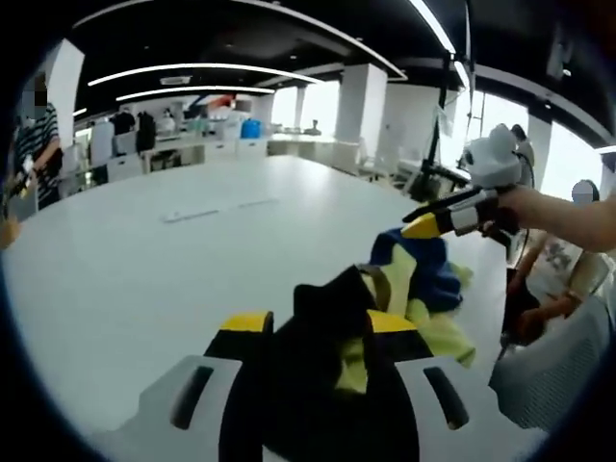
Judging by eye, the spot at (x=346, y=345) is 0.16 metres from the camera.
The segment joining the garment @ (x=423, y=280) and the spot at (x=346, y=345) has a length of 0.15 metres.
The Euclidean distance from the spot at (x=238, y=153) to the spot at (x=393, y=74) measures 4.12 metres.
